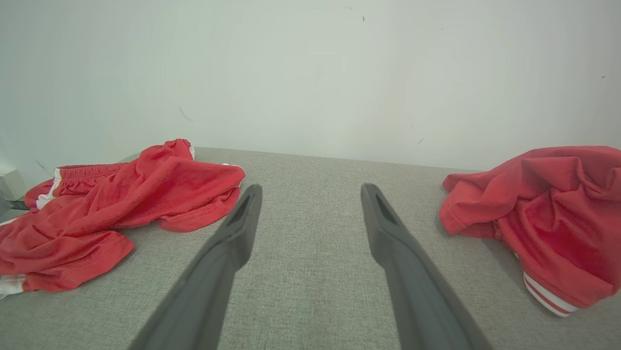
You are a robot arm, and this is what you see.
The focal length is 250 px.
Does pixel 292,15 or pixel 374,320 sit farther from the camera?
pixel 292,15
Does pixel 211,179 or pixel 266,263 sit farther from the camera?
pixel 211,179
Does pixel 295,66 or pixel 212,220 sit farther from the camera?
pixel 295,66
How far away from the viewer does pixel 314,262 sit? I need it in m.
approx. 0.234m
